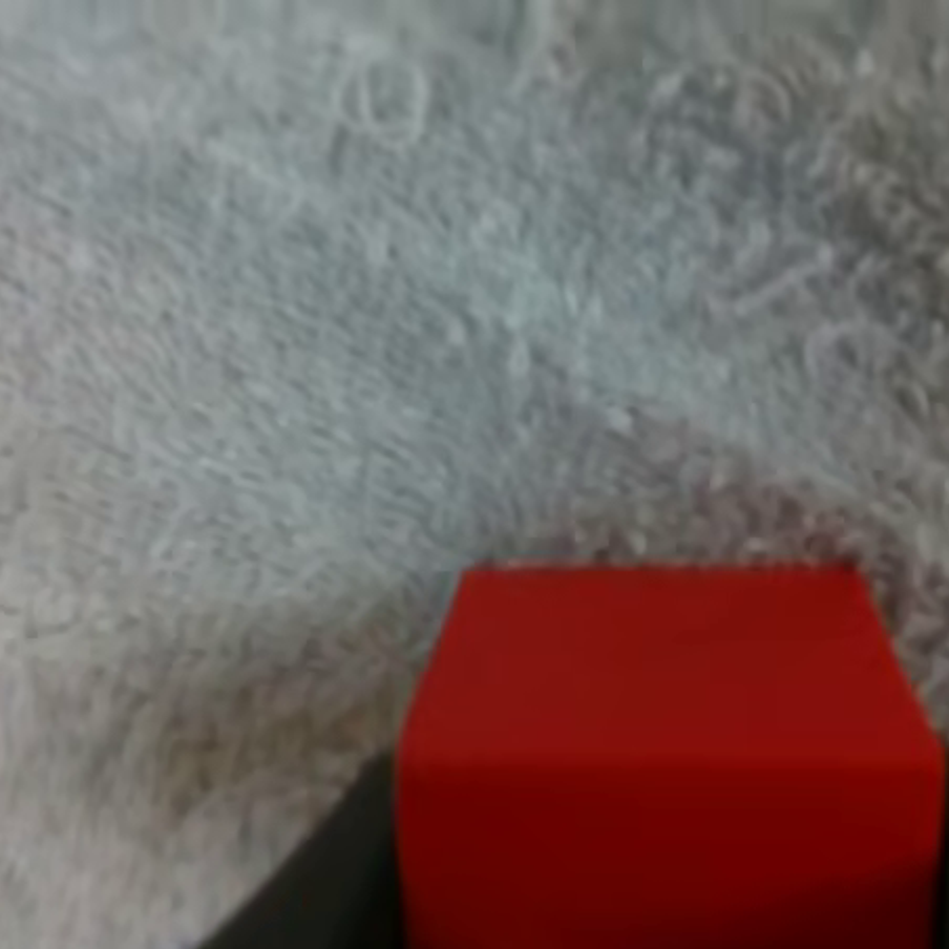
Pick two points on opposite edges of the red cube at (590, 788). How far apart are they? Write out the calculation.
True size: about 4.1 cm
Opposite edges: (397, 788), (943, 788)
Apparent size = 943 - 397 = 546 px
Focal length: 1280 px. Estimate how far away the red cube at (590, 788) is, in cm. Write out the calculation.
Distance = focal length * true size / apparent size = 1280 * 4.1 / 546 = 9.6 cm
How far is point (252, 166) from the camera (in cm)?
11.1
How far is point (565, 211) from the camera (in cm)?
10.9
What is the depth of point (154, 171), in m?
0.112
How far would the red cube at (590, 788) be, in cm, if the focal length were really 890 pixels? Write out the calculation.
Distance = focal length * true size / apparent size = 890 * 4.1 / 546 = 6.7 cm
